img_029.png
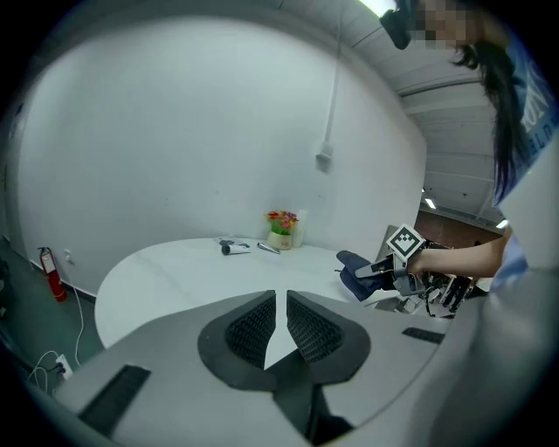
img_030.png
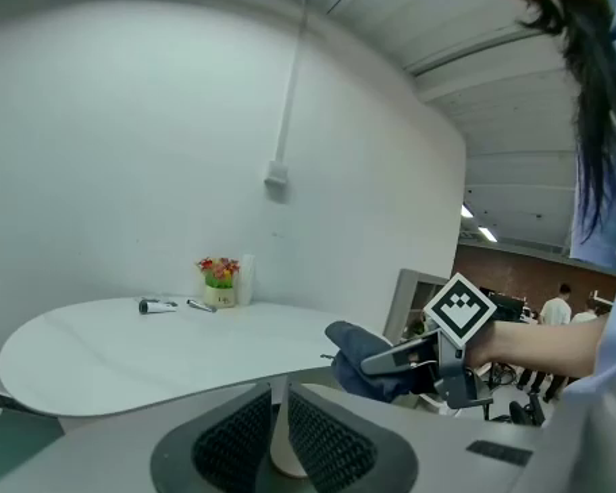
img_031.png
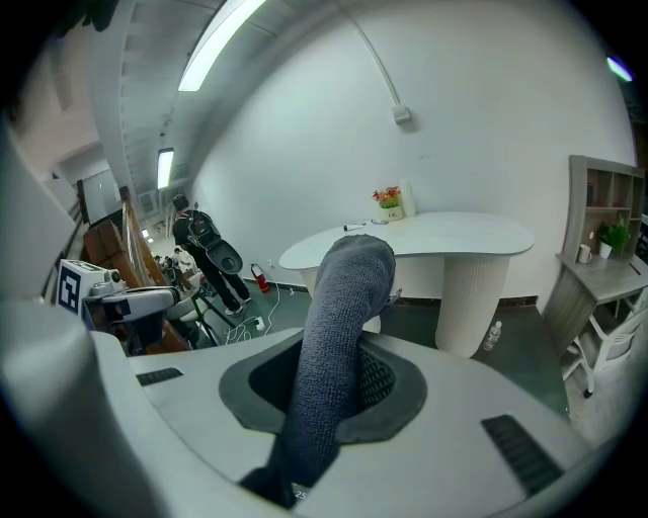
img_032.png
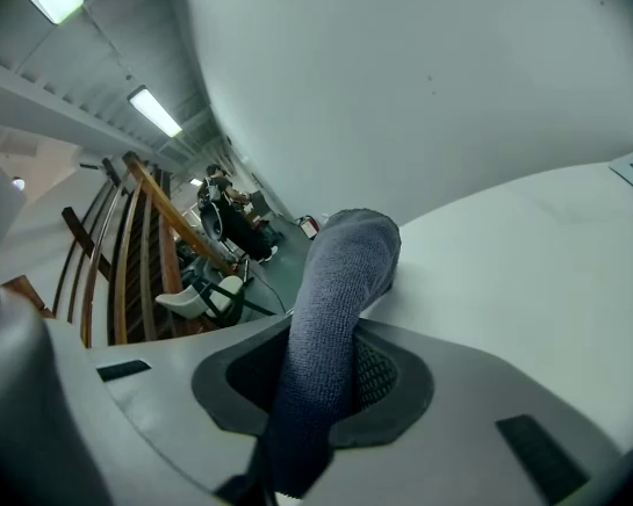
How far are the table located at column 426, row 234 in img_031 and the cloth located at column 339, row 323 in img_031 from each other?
63.8 centimetres
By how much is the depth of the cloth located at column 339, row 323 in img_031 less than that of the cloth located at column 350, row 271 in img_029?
27.5 centimetres
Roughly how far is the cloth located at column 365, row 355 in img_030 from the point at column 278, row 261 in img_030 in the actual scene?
70.4 centimetres
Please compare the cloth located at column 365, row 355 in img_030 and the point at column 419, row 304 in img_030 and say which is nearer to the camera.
the cloth located at column 365, row 355 in img_030
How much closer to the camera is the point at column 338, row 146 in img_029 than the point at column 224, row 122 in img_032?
92.3 centimetres
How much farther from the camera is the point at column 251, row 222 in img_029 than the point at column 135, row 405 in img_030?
49.9 centimetres
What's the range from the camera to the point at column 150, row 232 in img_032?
162.7 centimetres
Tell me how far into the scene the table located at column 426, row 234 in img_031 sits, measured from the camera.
55.7 centimetres
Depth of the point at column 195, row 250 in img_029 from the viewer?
45.8 centimetres
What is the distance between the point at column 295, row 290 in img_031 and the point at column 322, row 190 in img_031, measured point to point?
135.9 centimetres
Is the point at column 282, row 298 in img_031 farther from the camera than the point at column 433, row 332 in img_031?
yes
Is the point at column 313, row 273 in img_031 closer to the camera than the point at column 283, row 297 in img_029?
no
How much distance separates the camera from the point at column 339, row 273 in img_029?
54.1 centimetres
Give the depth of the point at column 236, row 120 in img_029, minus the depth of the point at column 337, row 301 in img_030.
-61.7 centimetres
